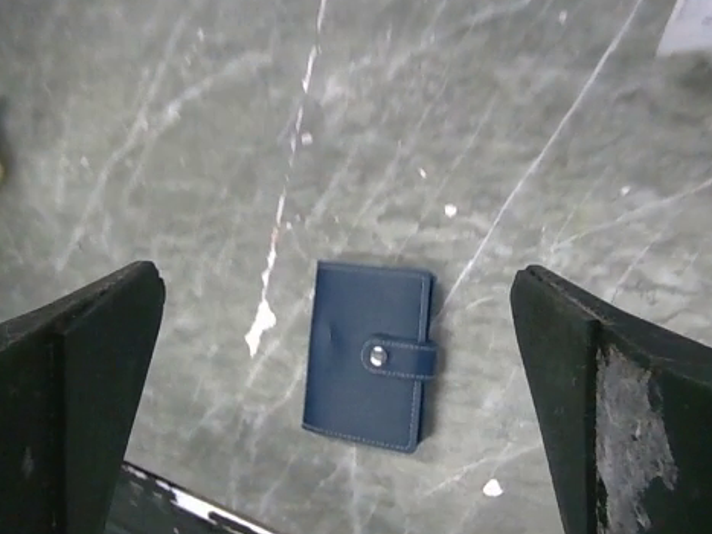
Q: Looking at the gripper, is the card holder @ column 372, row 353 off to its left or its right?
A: right
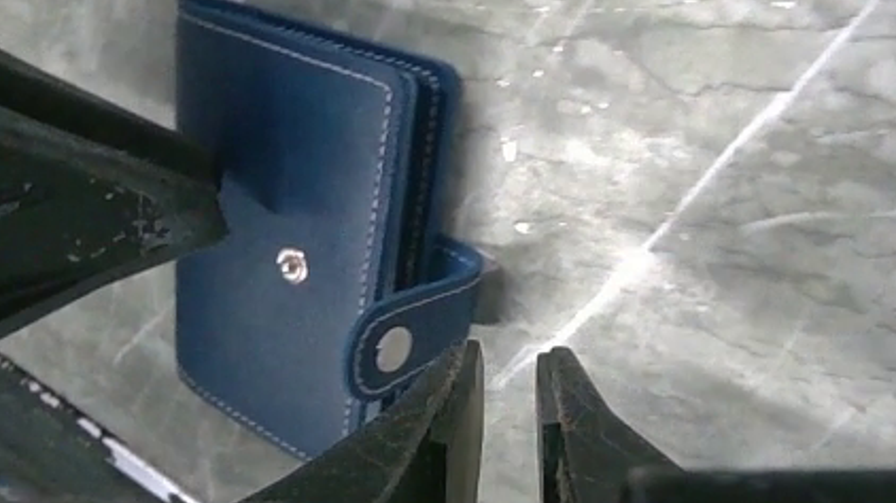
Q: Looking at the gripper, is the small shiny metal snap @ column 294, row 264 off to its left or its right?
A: left
